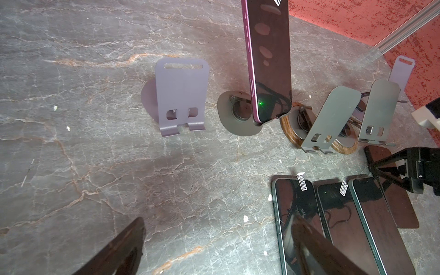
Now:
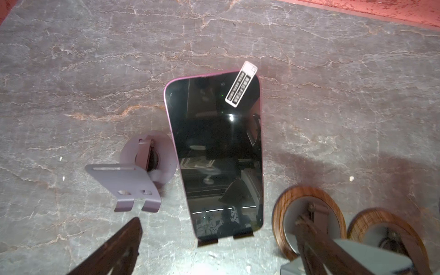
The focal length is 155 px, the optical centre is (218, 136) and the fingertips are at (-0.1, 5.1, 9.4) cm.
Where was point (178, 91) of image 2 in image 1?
out of view
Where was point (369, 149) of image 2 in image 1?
[311, 80]
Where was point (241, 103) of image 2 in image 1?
[280, 4]
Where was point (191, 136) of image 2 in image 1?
[257, 21]
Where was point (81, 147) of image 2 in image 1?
[84, 94]
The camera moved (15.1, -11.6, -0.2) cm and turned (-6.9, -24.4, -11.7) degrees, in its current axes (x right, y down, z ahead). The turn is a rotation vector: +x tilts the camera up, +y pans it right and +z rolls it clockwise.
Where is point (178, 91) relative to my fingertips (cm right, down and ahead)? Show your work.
Same point in image 1: out of view, so can't triangulate
Estimated depth ≈ 10.9 cm
Right of the camera ≈ -2.8 cm
Down from the camera ≈ -3.0 cm
Offset = (right, down, depth) - fingertips = (-2.8, -3.0, 10.9) - (-0.1, 5.1, 9.4) = (-2.7, -8.1, 1.5) cm
Would the fingertips close on that exact spot? no
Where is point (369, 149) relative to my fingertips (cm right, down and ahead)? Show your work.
Same point in image 1: (311, 80)
Lens distortion: small
Corrected for the turn = (311, 80) rotated by (6.9, 24.4, 11.7) degrees = (477, 62)
Parallax in x = 477 - 369 = 108 px
Pixels from centre = 477 - 218 = 259 px
Depth = (focal length × move right - pixels from centre × move ahead) / parallax = (155 × 15.1 - 259 × (-0.2)) / 108 = (2340.5 - (-51.8)) / 108 = 2392.3 / 108 = 22.2 cm
Right of the camera ≈ 21.8 cm
Down from the camera ≈ 1.7 cm
Offset = (right, down, depth) - fingertips = (21.8, 1.7, 22.2) - (-0.1, 5.1, 9.4) = (21.9, -3.4, 12.8) cm
Would the fingertips close on that exact spot? no
